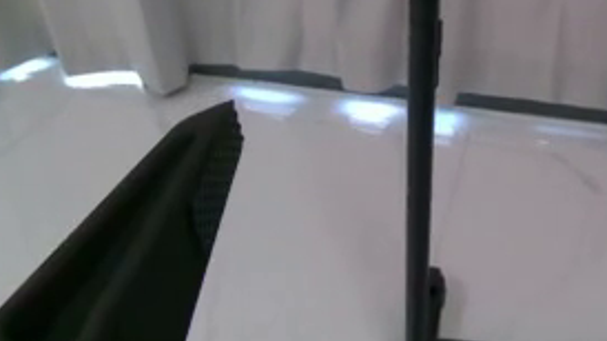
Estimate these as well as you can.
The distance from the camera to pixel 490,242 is 1.12 m.
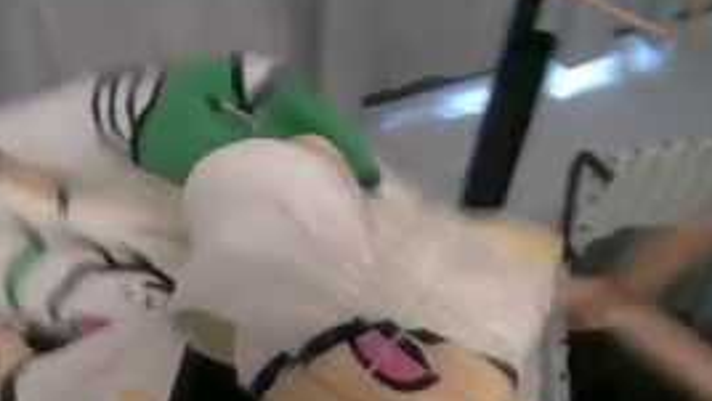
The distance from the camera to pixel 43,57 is 1.32 m.
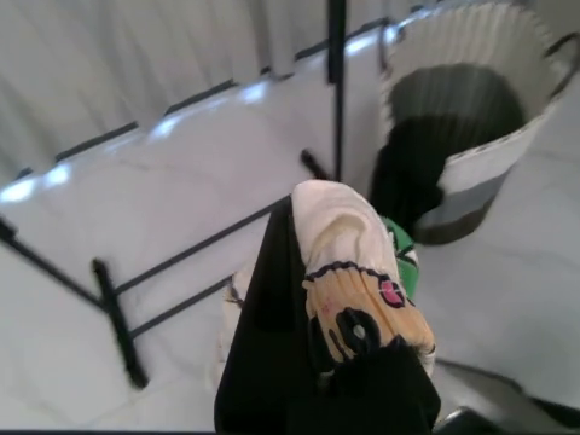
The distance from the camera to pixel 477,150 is 0.70 m.
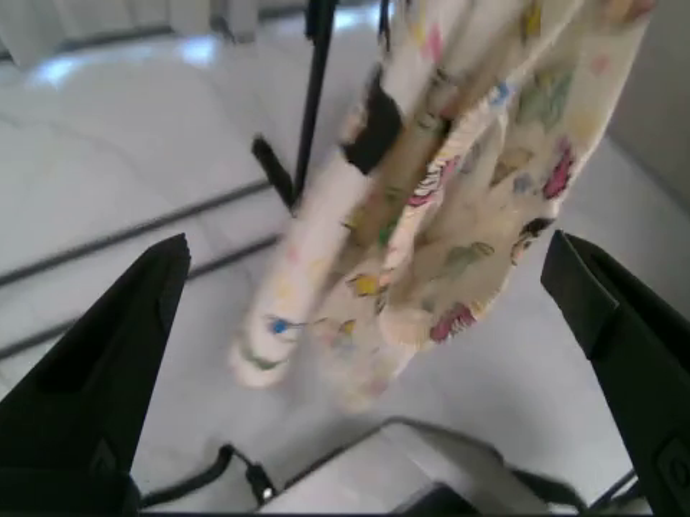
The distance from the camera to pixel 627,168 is 1.41 m.
